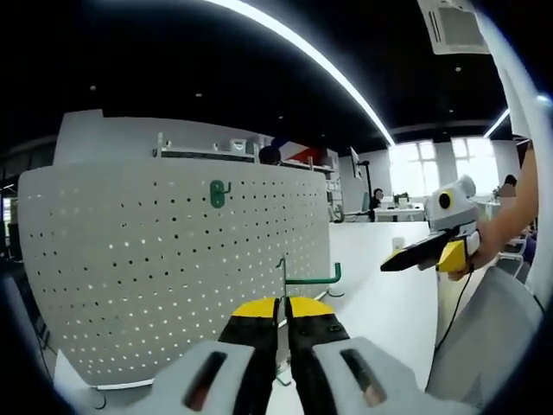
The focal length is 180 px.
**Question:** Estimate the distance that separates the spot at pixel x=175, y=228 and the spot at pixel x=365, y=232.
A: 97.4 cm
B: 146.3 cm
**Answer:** B

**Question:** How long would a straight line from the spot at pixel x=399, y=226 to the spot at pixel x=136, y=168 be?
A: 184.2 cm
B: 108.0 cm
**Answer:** A

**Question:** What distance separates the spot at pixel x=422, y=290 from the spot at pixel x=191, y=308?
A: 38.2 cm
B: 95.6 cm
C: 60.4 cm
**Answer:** C

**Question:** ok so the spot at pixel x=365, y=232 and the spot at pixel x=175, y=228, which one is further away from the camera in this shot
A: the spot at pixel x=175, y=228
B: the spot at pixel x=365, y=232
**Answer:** B

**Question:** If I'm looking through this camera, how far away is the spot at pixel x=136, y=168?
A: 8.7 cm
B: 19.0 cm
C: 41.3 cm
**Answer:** B

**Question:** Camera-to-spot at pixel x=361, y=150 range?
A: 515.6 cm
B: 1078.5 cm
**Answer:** A

